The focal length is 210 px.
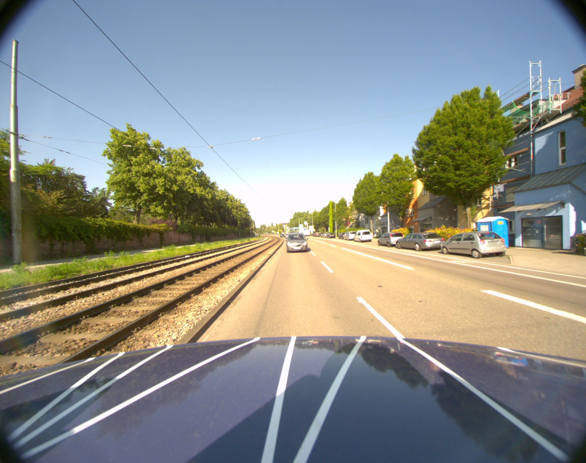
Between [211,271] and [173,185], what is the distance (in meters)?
21.9

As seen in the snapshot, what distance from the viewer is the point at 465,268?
9.09m

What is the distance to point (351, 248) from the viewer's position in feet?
64.0

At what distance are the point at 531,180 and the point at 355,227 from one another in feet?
111

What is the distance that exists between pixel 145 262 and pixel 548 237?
2427 centimetres

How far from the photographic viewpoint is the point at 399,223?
3404 centimetres

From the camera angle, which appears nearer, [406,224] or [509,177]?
[509,177]

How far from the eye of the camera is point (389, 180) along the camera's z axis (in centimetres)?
2802

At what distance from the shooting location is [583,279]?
7205 mm

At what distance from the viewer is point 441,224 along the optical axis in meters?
22.9

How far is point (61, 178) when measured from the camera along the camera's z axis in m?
23.0

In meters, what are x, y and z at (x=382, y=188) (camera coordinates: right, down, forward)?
(13.03, -6.65, 30.50)

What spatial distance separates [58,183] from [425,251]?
3798 cm

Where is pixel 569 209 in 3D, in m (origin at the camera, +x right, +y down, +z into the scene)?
(15.62, -1.39, 11.67)

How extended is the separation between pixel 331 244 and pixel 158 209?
21.8 meters

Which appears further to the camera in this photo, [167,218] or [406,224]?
[406,224]

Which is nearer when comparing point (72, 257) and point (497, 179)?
point (72, 257)

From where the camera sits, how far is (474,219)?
814 inches

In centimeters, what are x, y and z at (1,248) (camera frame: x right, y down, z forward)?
(-1473, 75, 1034)

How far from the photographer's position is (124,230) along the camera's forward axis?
18.1 metres

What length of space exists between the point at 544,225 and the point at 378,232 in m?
30.0

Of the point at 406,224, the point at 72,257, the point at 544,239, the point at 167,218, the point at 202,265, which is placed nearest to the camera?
the point at 202,265

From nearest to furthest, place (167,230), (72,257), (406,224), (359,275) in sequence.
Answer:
(359,275) < (72,257) < (167,230) < (406,224)
